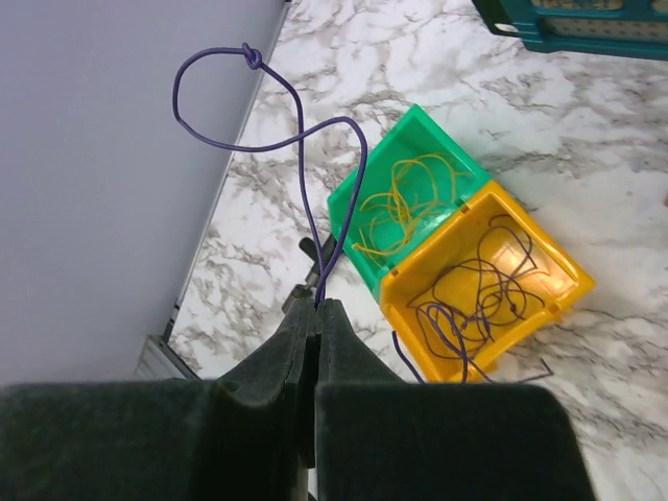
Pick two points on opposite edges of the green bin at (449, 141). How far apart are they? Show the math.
Physical span ~ 17.6 cm
Edge pixels: (347, 255), (453, 140)
Span in the image = sqrt((453 - 347)**2 + (255 - 140)**2) = 156 px
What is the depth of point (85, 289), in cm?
68.3
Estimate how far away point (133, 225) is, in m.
0.703
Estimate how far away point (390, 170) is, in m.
0.454
